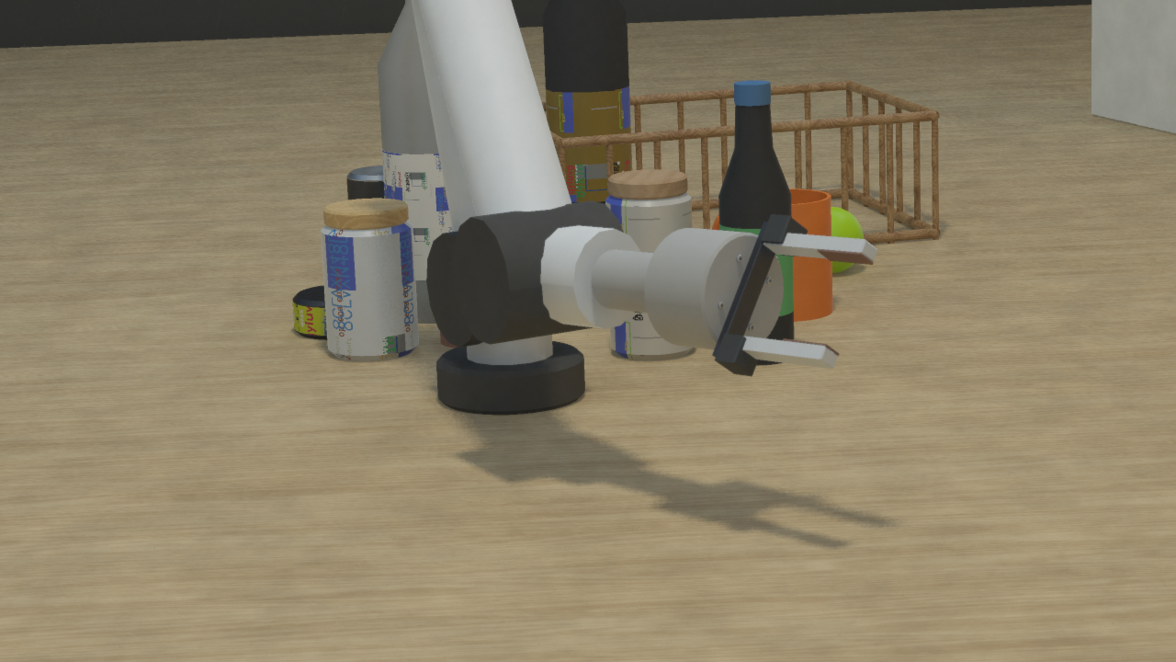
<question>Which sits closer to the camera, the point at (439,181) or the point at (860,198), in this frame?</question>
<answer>It looks like the point at (439,181) is nearer.</answer>
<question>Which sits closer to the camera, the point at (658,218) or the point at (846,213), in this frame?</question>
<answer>It looks like the point at (658,218) is nearer.</answer>
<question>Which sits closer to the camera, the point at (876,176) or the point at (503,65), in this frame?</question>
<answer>It looks like the point at (503,65) is nearer.</answer>
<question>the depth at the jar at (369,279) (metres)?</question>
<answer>2.19 m or so.</answer>
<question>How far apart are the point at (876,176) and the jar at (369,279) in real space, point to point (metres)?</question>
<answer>0.99 m or so.</answer>
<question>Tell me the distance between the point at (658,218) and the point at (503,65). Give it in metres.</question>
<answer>About 0.28 m apart.</answer>
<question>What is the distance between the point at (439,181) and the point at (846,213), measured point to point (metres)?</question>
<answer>It comes to 0.41 m.</answer>
